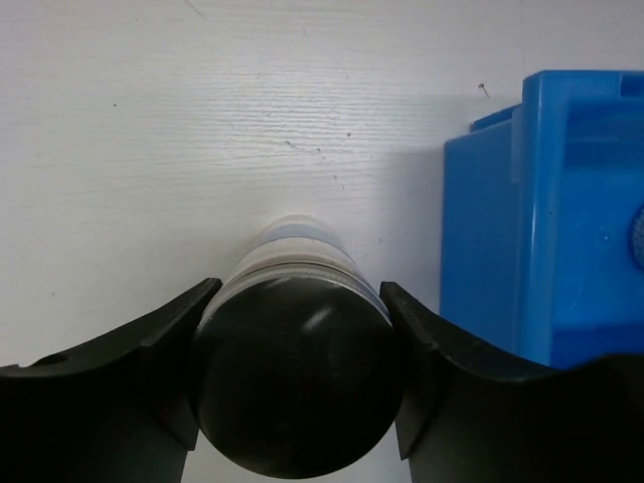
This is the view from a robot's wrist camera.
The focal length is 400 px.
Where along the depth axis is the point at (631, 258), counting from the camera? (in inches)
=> 10.5 in
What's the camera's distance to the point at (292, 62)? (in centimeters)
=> 23.3 cm
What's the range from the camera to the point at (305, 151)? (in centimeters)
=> 24.1 cm
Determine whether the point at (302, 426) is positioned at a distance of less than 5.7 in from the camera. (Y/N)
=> Y
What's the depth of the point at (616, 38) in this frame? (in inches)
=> 9.7 in
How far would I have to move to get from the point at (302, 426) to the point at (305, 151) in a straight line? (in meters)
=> 0.177 m
